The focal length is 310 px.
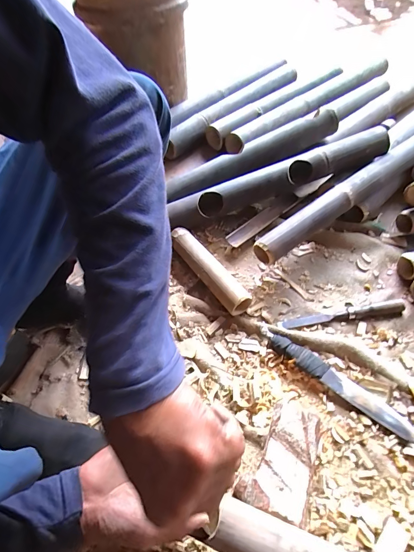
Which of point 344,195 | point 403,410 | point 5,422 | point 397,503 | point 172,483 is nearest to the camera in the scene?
point 172,483

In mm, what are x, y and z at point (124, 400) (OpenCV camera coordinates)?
(-60, 90, 226)

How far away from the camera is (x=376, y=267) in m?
0.660

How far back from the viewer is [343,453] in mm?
476

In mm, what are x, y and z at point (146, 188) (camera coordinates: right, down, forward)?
(-47, -69, 241)

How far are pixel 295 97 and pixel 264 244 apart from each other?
630 millimetres

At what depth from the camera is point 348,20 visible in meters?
1.720

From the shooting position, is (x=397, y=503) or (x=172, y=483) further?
(x=397, y=503)

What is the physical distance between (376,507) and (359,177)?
59.6 centimetres

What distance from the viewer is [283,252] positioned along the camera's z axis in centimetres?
61.6

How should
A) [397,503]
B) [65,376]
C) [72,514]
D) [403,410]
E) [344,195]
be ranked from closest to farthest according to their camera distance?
[72,514]
[397,503]
[403,410]
[65,376]
[344,195]

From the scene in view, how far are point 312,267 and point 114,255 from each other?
53.3 cm

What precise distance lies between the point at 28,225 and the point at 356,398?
558 mm

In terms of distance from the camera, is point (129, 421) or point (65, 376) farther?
point (65, 376)

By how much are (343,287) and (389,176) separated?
0.956ft

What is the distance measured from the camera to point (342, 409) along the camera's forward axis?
1.664ft

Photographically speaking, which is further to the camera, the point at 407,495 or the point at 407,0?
the point at 407,0

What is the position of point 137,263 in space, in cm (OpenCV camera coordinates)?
(-5.2, -1.0, 23.5)

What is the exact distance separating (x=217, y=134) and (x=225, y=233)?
0.351 m

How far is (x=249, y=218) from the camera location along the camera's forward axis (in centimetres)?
74.3

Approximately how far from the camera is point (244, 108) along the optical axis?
91.6 centimetres

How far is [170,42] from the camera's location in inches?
33.42

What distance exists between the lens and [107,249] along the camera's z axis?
0.234 metres
